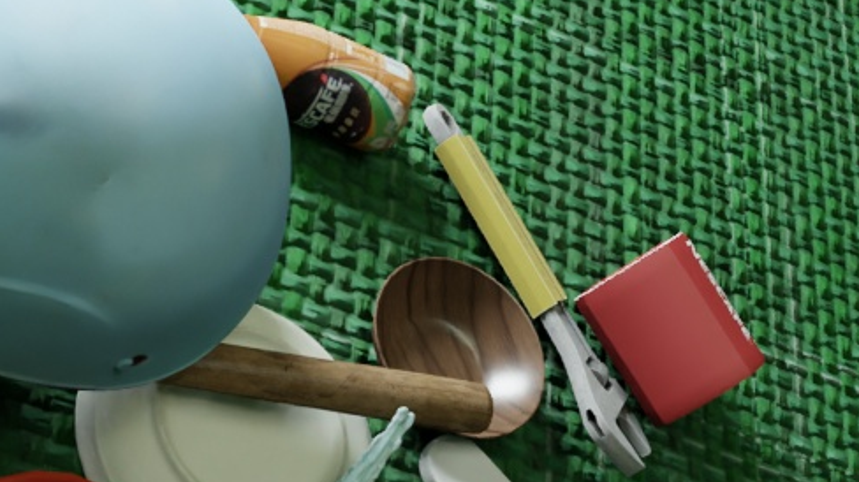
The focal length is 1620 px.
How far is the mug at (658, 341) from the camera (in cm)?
103.8
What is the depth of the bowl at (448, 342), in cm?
97.4
